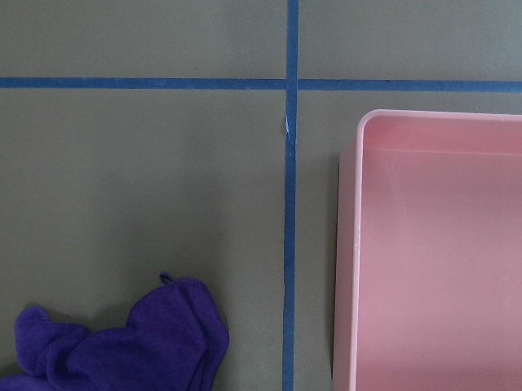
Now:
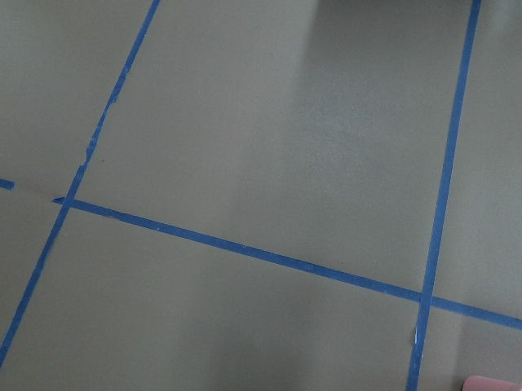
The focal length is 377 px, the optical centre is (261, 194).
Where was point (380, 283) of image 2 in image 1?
[241, 81]
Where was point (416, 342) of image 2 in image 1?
[288, 130]
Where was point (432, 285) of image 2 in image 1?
[296, 68]
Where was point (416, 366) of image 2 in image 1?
[291, 153]
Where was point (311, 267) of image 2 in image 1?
[165, 82]
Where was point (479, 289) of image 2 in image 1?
[343, 60]
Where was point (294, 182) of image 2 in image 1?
out of view
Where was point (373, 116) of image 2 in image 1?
out of view
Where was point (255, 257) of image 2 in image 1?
[101, 87]
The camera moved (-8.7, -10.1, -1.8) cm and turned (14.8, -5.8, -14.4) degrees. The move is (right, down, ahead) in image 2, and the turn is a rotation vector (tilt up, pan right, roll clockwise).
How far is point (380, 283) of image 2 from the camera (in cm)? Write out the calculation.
In image 1: (241, 81)
Lens distortion: small
Corrected for the turn = (241, 81) rotated by (-14.8, 5.8, 14.4) degrees = (295, 184)
Disparity in y = 184 − 283 = -99 px
Pixels from centre = 184 − 194 = -10 px
Depth = (focal length × move down − pixels from centre × move ahead) ÷ disparity = (377 × (-10.1) − (-10) × (-1.8)) ÷ (-99) = (-3807.7 − 18) ÷ (-99) = -3825.7 ÷ (-99) = 38.6 cm
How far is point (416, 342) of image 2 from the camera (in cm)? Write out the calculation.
In image 1: (288, 130)
Lens distortion: small
Corrected for the turn = (288, 130) rotated by (-14.8, 5.8, 14.4) degrees = (329, 241)
Disparity in y = 241 − 342 = -101 px
Pixels from centre = 241 − 194 = 47 px
Depth = (focal length × move down − pixels from centre × move ahead) ÷ disparity = (377 × (-10.1) − 47 × (-1.8)) ÷ (-101) = (-3807.7 − (-84.6)) ÷ (-101) = -3723.1 ÷ (-101) = 36.9 cm
